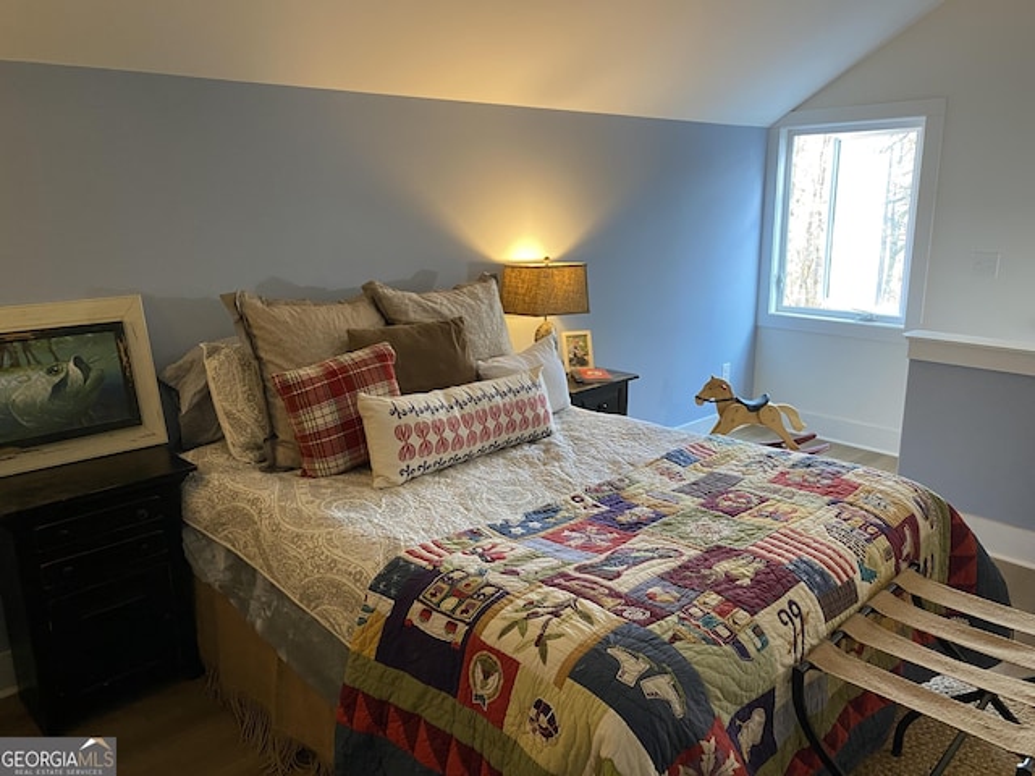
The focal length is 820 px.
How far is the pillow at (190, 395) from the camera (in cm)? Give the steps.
Edge pixels: (195, 346), (189, 449)
True span ≈ 32.9 cm
Span in pixels = sqrt((195 - 189)^2 + (449 - 346)^2) = 103 px
Distance from the camera = focal length * true span / span in pixels = 820 * 32.9 / 103 = 261.9 cm
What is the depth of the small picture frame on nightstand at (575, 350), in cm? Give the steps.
Edge pixels: (577, 330), (577, 368)
True span ≈ 18.3 cm
Span in pixels = 368 - 330 = 38 px
Distance from the camera = focal length * true span / span in pixels = 820 * 18.3 / 38 = 394.9 cm
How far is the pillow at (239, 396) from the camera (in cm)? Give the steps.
Edge pixels: (226, 342), (251, 463)
True span ≈ 37.7 cm
Span in pixels = sqrt((251 - 226)^2 + (463 - 342)^2) = 124 px
Distance from the camera = focal length * true span / span in pixels = 820 * 37.7 / 124 = 249.3 cm
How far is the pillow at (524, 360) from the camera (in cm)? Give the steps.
Edge pixels: (480, 377), (557, 346)
True span ≈ 30.3 cm
Span in pixels = sqrt((557 - 480)^2 + (377 - 346)^2) = 83 px
Distance from the camera = focal length * true span / span in pixels = 820 * 30.3 / 83 = 299.3 cm
